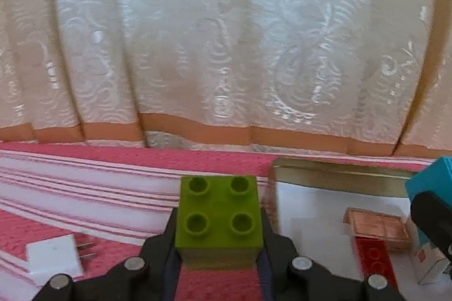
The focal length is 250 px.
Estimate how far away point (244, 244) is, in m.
0.083
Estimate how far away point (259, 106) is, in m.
0.335
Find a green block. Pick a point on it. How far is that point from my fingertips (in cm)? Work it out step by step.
Where the fingertips would meet: pixel (217, 217), depth: about 13.1 cm
Green block: pixel (219, 228), depth: about 8.6 cm
Forward = object depth - fingertip depth = 8.6 - 13.1 = -4.5 cm
Right of the fingertips: about 0.1 cm
Down from the fingertips: about -0.8 cm
Total distance = sqrt(forward^2 + right^2 + down^2) = sqrt((-4.5)^2 + 0.1^2 + (-0.8)^2) = 4.6 cm
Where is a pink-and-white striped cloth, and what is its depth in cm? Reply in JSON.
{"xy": [18, 206], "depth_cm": 22.7}
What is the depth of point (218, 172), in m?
0.316
